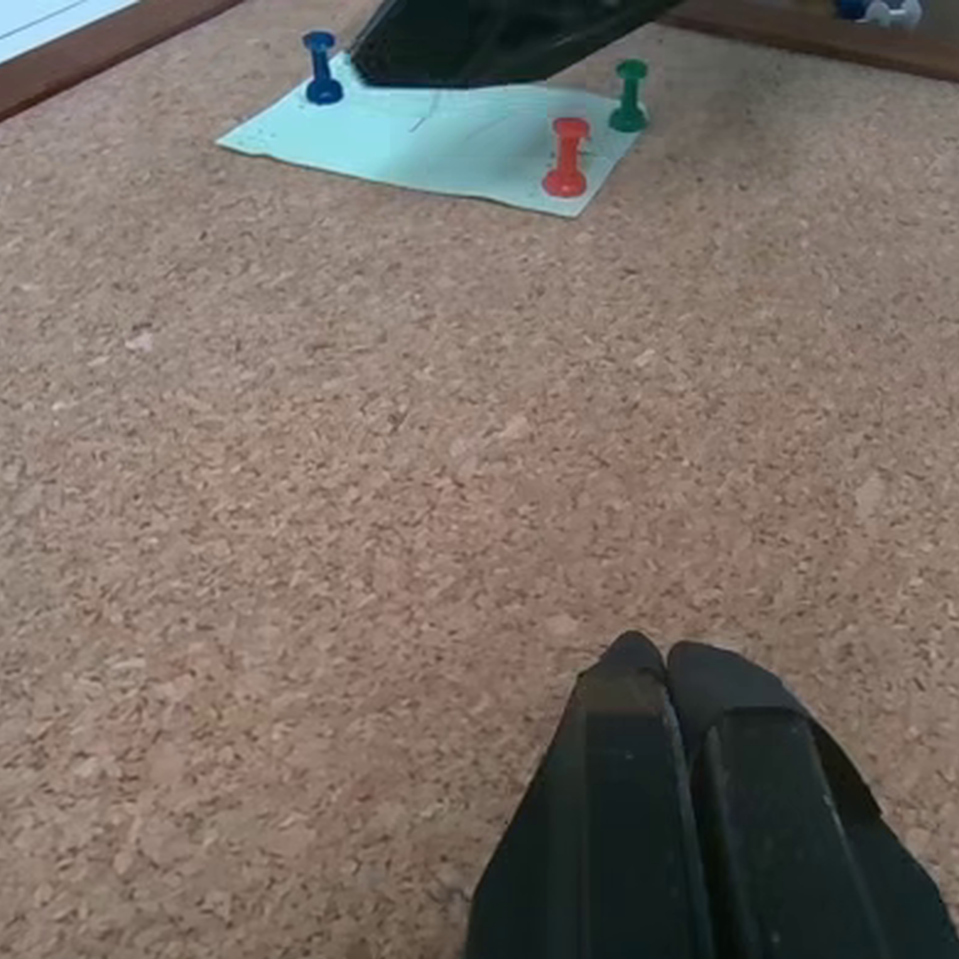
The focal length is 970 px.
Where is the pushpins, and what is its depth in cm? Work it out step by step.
Location: (567, 153)
Edge pixels: (562, 197), (570, 119)
Apparent size = sqrt((570 - 562)**2 + (197 - 119)**2) = 78 px
Real size ~ 1.4 cm
Depth = focal length * real size / apparent size = 970 * 1.4 / 78 = 17.4 cm
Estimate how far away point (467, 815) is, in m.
0.097
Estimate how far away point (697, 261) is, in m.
0.165
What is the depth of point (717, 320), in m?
0.154
